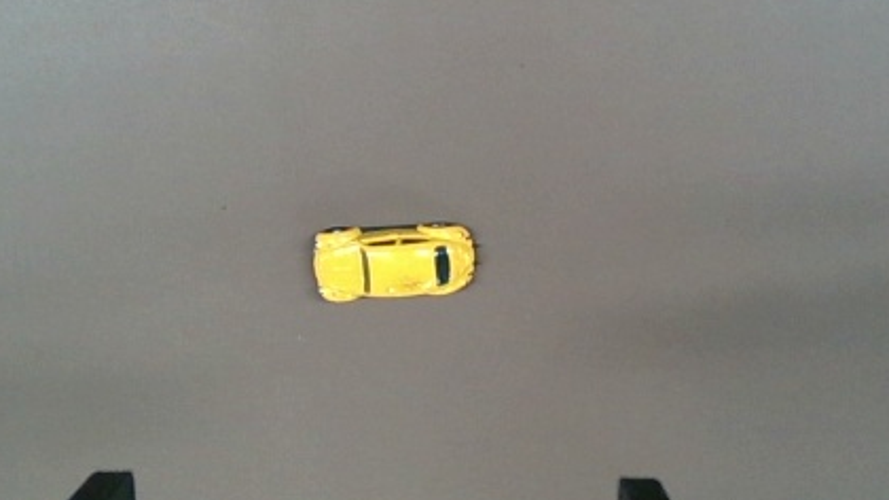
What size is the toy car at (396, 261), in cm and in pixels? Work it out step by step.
Actual size ~ 10.5 cm
Endpoints: (314, 267), (477, 256)
Apparent size = sqrt((477 - 314)**2 + (267 - 256)**2) = 163 px
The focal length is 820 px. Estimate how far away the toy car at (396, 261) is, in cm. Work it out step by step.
Distance = focal length * actual size / apparent size = 820 * 10.5 / 163 = 52.8 cm
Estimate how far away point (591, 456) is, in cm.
57.6
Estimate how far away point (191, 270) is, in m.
0.56
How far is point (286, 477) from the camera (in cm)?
58.7
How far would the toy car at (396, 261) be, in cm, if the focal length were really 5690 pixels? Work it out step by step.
Distance = focal length * actual size / apparent size = 5690 * 10.5 / 163 = 366.5 cm
